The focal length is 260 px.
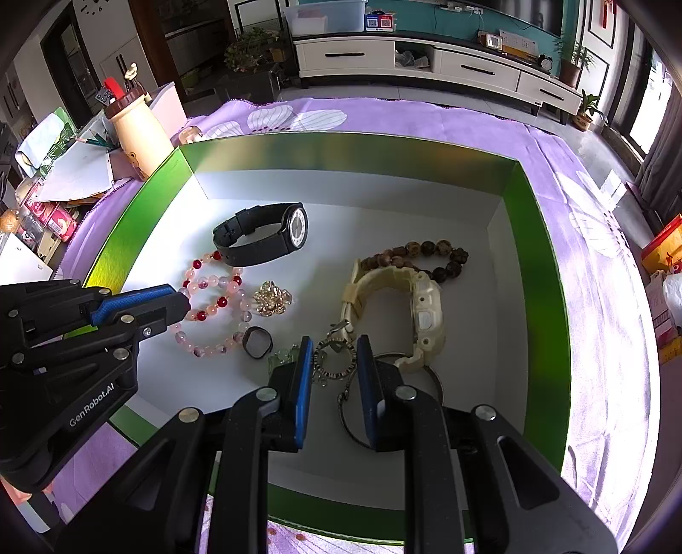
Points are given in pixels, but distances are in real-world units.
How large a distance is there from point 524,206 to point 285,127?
0.307m

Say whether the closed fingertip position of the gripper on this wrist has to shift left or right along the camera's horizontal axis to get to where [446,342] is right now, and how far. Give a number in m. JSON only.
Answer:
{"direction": "right", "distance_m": 0.070}

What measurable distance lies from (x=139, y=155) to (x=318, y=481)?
41.5 cm

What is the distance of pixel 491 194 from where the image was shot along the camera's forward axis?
0.544 ft

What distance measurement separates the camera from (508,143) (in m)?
0.271

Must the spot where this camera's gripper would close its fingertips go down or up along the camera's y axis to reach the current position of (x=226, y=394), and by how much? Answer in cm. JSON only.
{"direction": "down", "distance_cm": 4.1}

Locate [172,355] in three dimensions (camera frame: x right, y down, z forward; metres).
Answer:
(-0.125, 0.059, 0.165)

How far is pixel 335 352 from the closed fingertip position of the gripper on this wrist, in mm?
30

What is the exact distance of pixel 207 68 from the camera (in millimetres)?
2128

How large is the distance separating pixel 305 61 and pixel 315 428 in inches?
72.00

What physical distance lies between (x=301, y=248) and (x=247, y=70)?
1.855 m

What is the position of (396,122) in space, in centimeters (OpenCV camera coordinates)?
(7.9, -20.4, 29.8)

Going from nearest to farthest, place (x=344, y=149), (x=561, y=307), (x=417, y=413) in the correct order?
(x=417, y=413), (x=561, y=307), (x=344, y=149)

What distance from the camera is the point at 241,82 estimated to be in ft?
4.023

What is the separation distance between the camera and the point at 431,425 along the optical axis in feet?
0.198

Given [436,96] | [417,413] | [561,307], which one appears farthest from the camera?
[436,96]

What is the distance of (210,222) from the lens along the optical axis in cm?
22.8

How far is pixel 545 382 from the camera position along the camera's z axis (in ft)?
0.279

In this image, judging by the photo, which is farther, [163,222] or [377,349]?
[163,222]

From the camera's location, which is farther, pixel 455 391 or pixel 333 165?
pixel 333 165

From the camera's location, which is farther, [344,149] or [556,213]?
[556,213]

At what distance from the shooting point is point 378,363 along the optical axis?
0.316 ft

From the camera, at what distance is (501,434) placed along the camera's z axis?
53mm

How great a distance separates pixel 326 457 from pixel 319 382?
0.156 feet

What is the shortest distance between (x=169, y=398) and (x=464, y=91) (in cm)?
200.2

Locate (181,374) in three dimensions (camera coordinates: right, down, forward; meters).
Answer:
(-0.113, 0.071, 0.158)

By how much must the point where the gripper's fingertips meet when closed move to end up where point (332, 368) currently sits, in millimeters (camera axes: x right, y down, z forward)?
(-4, 19, 25)
